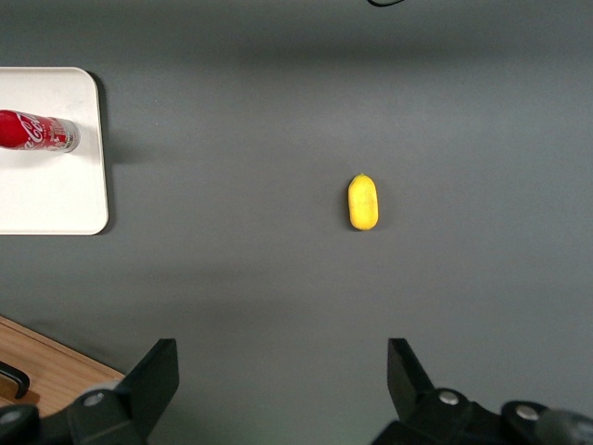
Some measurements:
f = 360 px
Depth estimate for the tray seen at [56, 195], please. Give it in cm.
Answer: 58.5 cm
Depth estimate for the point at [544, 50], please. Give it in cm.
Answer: 55.0 cm
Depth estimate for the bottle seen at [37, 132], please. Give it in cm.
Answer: 48.0 cm
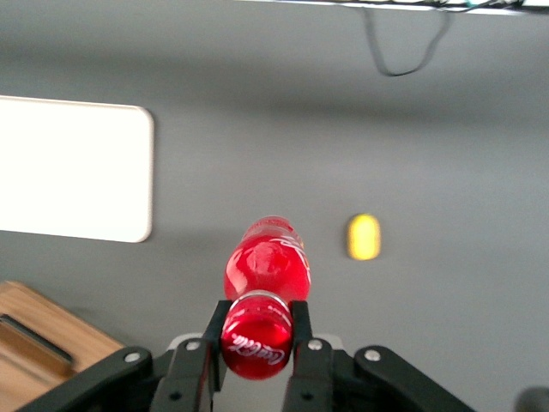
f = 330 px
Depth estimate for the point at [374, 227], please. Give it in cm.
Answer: 59.6 cm
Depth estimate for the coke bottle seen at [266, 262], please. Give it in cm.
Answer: 16.4 cm
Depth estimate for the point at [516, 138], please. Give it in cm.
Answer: 60.5 cm
